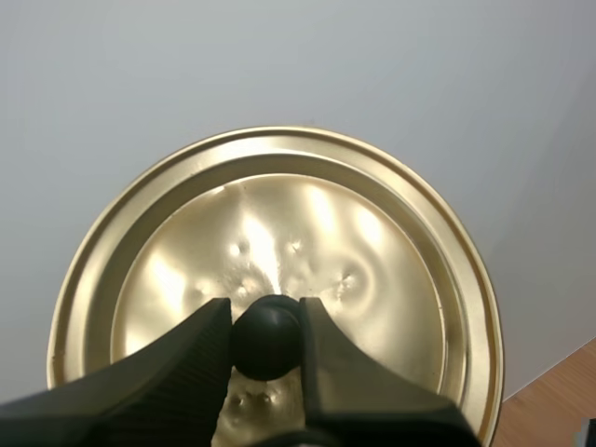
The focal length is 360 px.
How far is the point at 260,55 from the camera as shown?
28.7 cm

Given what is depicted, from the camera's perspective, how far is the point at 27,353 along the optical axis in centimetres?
32.1

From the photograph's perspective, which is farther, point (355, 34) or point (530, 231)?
point (530, 231)

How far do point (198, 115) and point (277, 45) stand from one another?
0.085 metres

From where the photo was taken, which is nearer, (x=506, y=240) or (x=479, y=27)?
(x=479, y=27)

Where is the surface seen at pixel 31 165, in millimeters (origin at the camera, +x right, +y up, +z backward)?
(-207, 42, -272)

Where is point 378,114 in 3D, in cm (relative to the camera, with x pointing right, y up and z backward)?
(6.8, 9.8, -33.0)

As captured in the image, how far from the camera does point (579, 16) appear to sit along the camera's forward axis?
13.88 inches

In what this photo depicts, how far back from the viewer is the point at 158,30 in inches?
10.38

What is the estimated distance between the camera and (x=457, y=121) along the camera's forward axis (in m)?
0.356

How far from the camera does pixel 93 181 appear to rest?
0.286 metres

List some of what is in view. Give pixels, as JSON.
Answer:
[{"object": "lid", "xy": [372, 278]}]

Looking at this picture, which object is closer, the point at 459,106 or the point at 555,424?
the point at 459,106

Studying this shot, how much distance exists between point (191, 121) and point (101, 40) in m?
0.081

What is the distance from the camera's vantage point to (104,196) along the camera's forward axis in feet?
0.957

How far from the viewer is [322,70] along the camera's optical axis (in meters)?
0.304

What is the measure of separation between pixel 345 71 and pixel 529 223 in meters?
0.300

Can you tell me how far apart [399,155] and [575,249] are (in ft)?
1.033
